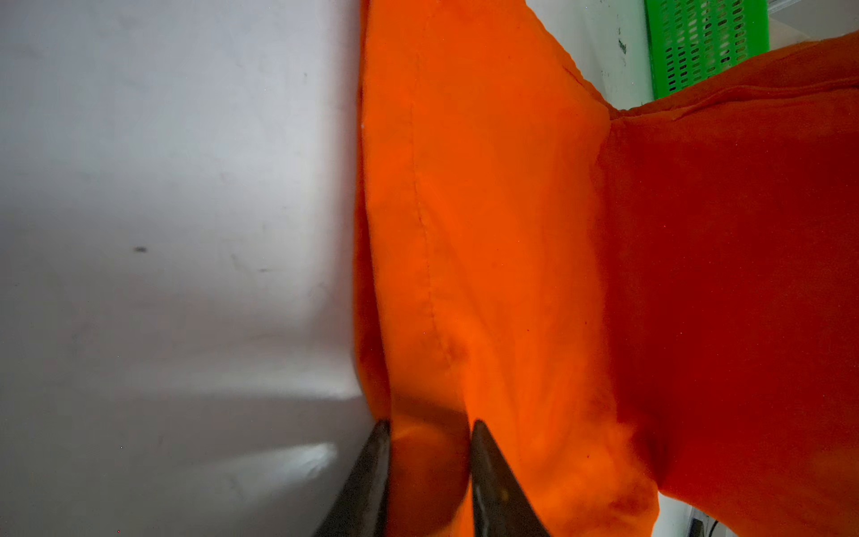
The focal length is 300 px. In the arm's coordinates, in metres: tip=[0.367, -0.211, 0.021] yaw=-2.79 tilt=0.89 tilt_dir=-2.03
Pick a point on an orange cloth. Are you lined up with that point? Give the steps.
Orange cloth: pixel (488, 233)
Spot straight below the gripper: (425, 436)
Offset right in the image ≈ 0.033 m
Offset up in the image ≈ 0.064 m
Image right, in the arm's axes = (cos(yaw), sin(yaw)) = (cos(-2.79), sin(-2.79)) = (-0.939, -0.344)
Image up, in the arm's axes = (-sin(yaw), cos(yaw)) = (0.344, -0.939)
Move = offset right · image right + offset up · image up = 0.033 · (-0.939, -0.344) + 0.064 · (0.344, -0.939) = (-0.009, -0.071) m
Goal = tip + move = (0.367, -0.211) + (-0.009, -0.071) = (0.358, -0.282) m
Distance to move = √((-0.009)² + (-0.071)²) = 0.072 m
Lined up (within 0.02 m)? 0.072 ≥ 0.02, so no
